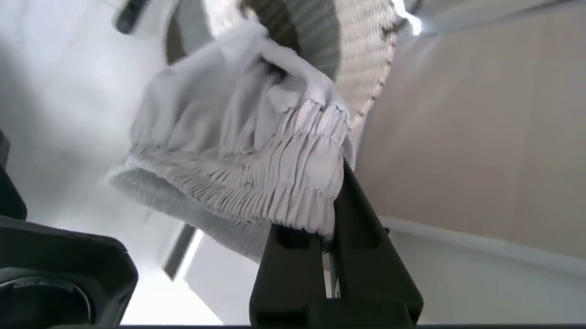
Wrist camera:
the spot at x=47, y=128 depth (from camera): 62.6cm
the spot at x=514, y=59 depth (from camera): 94.3cm
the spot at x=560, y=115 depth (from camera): 81.1cm
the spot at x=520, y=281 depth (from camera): 82.4cm
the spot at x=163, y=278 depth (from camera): 79.5cm
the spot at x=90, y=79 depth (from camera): 66.5cm
